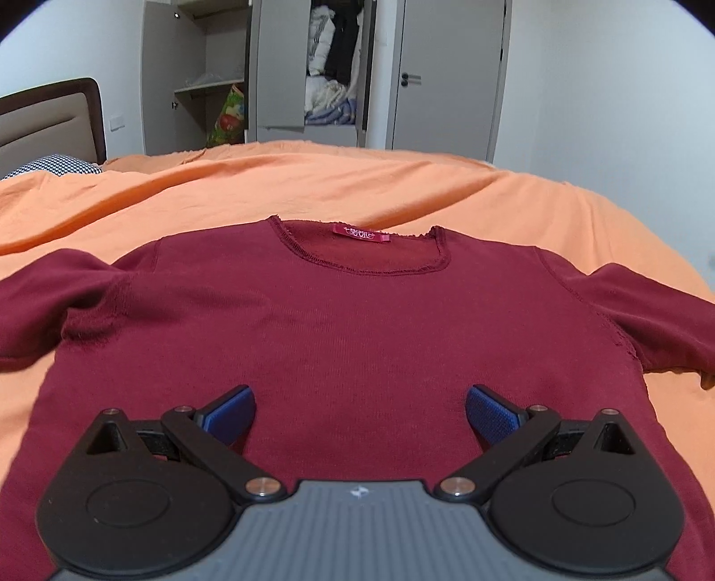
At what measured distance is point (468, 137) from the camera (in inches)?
91.73

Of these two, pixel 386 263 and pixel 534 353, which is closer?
pixel 534 353

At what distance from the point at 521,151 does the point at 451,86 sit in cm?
79.1

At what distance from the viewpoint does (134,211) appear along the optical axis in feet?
1.10

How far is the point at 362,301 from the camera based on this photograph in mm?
205

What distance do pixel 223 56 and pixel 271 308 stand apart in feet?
11.39

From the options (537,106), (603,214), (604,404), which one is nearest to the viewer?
(604,404)

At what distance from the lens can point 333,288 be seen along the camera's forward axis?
219 mm

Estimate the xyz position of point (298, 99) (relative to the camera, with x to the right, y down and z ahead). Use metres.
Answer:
(-0.471, -1.607, 2.172)

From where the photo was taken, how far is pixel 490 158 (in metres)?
2.41

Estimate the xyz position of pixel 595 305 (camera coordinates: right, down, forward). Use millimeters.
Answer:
(199, -3, 231)

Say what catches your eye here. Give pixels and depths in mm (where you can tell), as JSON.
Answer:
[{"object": "orange bedspread", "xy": [313, 187], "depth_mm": 410}, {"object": "open wardrobe", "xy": [330, 76], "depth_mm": 2139}, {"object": "closed door", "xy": [447, 76], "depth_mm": 2039}, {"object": "dark red long-sleeved shirt", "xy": [339, 322], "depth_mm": 187}, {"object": "headboard", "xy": [53, 120]}]

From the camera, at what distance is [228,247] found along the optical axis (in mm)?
241

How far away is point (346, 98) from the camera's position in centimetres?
221.9

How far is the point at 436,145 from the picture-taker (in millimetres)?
2395

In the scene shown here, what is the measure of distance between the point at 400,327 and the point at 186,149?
3204 mm

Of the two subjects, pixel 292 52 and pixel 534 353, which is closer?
pixel 534 353

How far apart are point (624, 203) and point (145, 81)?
3.32 metres
